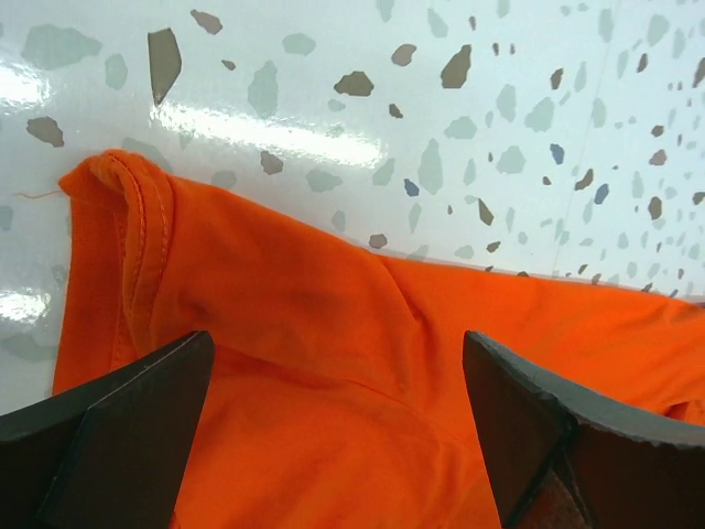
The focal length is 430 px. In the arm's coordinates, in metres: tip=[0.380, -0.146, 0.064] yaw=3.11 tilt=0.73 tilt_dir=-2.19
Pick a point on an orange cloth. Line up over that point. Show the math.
Orange cloth: pixel (336, 424)
Spot straight below the gripper: (294, 301)
Error right in the image ≈ 0.023 m
Error up in the image ≈ -0.074 m
Image right, in the arm's axes = (cos(yaw), sin(yaw)) = (cos(3.11), sin(3.11)) = (-1.000, 0.032)
Image up, in the arm's axes = (-sin(yaw), cos(yaw)) = (-0.032, -1.000)
Move = error right · image right + error up · image up = 0.023 · (-1.000, 0.032) + (-0.074) · (-0.032, -1.000) = (-0.021, 0.075) m
Target = tip + move = (0.380, -0.146) + (-0.021, 0.075) = (0.359, -0.071) m
Distance to move = √((-0.021)² + 0.075²) = 0.078 m
Lined up already (within 0.02 m)? 0.078 ≥ 0.02, so no
